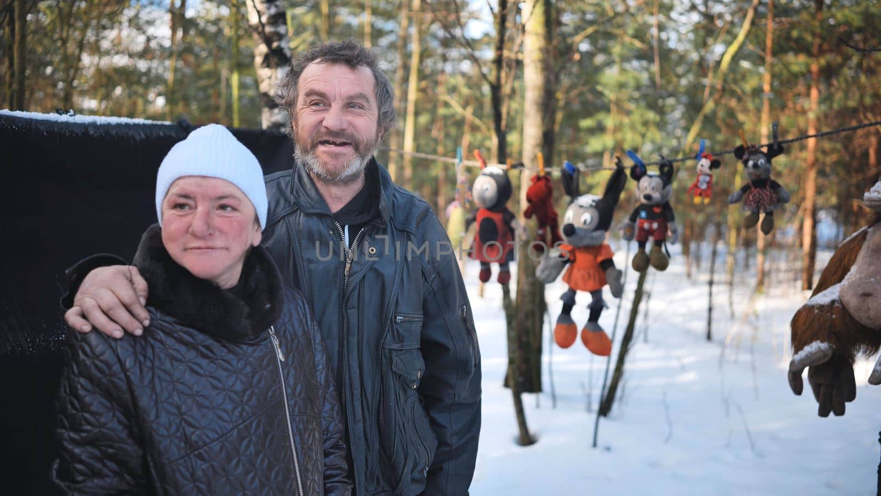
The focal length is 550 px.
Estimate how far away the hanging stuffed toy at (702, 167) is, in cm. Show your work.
Endpoints: (705, 140), (691, 196)
Physical size ≈ 29.6 cm
Size in the image = √((705 - 691)² + (196 - 140)²) = 58 px
Distance = focal length × physical size / size in the image = 550 × 29.6 / 58 = 280.7 cm
